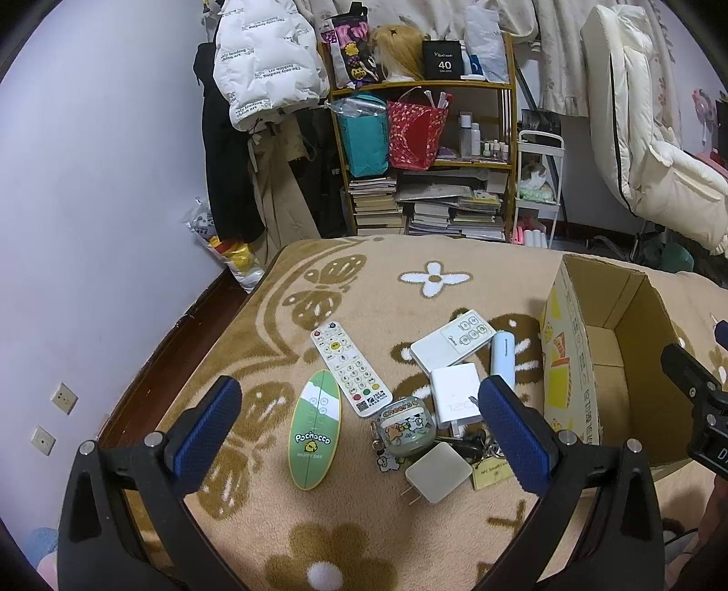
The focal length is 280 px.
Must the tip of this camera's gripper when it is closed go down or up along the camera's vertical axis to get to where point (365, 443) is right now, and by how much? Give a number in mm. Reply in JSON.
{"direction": "down", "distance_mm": 116}

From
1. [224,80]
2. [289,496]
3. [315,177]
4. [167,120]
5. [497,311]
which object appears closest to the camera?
[289,496]

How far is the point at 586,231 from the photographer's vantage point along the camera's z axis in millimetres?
1096

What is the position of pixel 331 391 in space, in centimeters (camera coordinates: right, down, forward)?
(-3.3, 10.9, 30.9)

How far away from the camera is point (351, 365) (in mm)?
318

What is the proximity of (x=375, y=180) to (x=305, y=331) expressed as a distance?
0.816 meters

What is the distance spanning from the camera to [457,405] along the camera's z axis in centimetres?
25.4

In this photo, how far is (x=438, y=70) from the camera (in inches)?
28.55

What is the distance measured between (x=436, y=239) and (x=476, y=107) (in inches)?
34.83

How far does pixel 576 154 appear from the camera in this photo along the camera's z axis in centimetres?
90.3

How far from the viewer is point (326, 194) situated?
1.191 m

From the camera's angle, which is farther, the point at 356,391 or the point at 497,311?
the point at 497,311

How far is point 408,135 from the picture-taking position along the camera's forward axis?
0.848 metres

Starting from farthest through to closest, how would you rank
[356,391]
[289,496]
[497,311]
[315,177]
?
[315,177] → [497,311] → [356,391] → [289,496]

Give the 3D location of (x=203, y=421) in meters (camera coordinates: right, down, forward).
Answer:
(-0.050, 0.039, 0.072)

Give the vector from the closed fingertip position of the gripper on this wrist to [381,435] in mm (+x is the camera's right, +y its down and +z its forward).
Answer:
(21, 101, 121)

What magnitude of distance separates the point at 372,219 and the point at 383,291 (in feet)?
2.592

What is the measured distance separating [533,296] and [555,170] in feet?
3.605

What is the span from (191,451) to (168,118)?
4.054 ft

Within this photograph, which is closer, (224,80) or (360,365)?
(360,365)

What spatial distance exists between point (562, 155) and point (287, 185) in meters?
1.078

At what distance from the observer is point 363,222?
1.178 m

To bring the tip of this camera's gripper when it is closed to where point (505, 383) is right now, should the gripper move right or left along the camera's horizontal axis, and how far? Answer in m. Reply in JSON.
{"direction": "right", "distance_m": 0.055}

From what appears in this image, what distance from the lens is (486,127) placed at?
96.3cm

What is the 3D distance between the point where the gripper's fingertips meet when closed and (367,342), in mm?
230

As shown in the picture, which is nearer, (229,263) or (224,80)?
(224,80)

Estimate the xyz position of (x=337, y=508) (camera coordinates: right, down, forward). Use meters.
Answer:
(-0.021, 0.201, 0.209)
